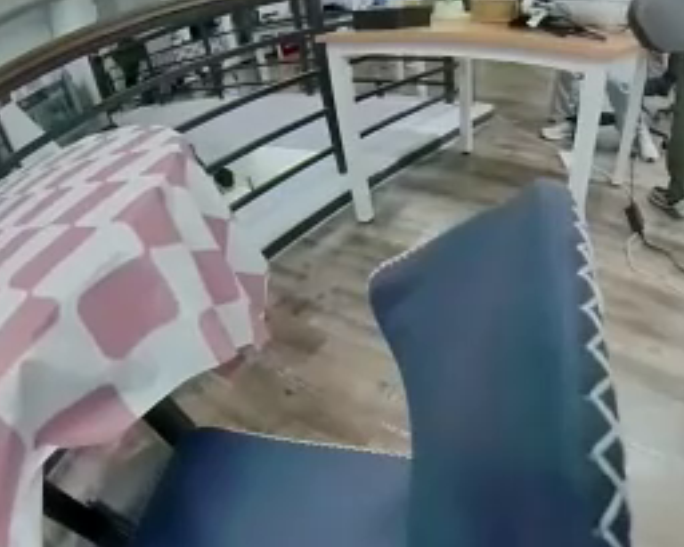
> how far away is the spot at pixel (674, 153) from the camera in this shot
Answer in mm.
1396 millimetres
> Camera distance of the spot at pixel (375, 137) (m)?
2.488 metres
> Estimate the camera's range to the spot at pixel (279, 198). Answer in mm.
1979 millimetres
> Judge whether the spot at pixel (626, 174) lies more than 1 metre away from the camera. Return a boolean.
true
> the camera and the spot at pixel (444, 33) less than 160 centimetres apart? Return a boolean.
true
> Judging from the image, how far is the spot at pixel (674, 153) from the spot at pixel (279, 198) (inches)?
70.1 inches
